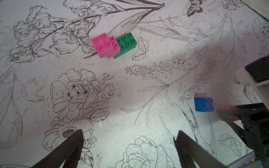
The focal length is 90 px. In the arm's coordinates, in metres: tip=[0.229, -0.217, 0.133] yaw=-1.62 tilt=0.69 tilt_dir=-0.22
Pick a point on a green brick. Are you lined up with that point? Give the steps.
Green brick: at (127, 42)
Spot straight below the gripper: (123, 117)
Offset right in the picture ≈ 0.008 m
Offset up in the picture ≈ 0.162 m
Picture right, in the arm's axes = (cos(yaw), sin(yaw)) = (cos(-1.62), sin(-1.62)) = (-0.049, -0.999)
Picture up, in the arm's axes = (-sin(yaw), cos(yaw)) = (0.999, -0.049)
Move = offset right * picture right + offset up * picture up = 0.008 * (-0.049, -0.999) + 0.162 * (0.999, -0.049) = (0.161, -0.016) m
Goal = tip + move = (0.229, -0.217) + (0.161, -0.016) = (0.390, -0.233) m
Distance to move = sqrt(0.161^2 + (-0.016)^2) = 0.162 m
Lined up (within 0.02 m)? 0.162 >= 0.02, so no
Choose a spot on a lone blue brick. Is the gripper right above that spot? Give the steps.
Lone blue brick: at (203, 104)
Spot straight below the gripper: (123, 117)
Offset right in the picture ≈ 0.189 m
Offset up in the picture ≈ 0.026 m
Picture right, in the arm's axes = (cos(yaw), sin(yaw)) = (cos(-1.62), sin(-1.62)) = (-0.049, -0.999)
Picture up, in the arm's axes = (-sin(yaw), cos(yaw)) = (0.999, -0.049)
Move = offset right * picture right + offset up * picture up = 0.189 * (-0.049, -0.999) + 0.026 * (0.999, -0.049) = (0.017, -0.190) m
Goal = tip + move = (0.229, -0.217) + (0.017, -0.190) = (0.246, -0.407) m
Distance to move = sqrt(0.017^2 + (-0.190)^2) = 0.191 m
Lined up (within 0.02 m)? 0.191 >= 0.02, so no
